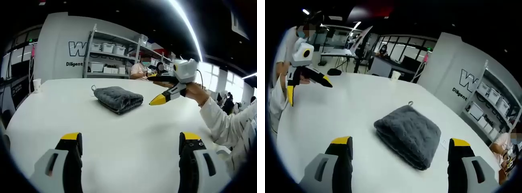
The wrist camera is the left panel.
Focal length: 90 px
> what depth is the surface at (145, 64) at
approximately 172 cm
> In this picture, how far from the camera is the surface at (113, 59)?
approximately 276 cm
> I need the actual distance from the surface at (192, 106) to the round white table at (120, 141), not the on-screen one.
approximately 62 cm
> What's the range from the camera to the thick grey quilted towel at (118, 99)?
approximately 31 cm
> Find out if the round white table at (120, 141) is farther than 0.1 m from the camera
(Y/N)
Y
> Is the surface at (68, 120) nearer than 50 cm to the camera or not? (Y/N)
Y
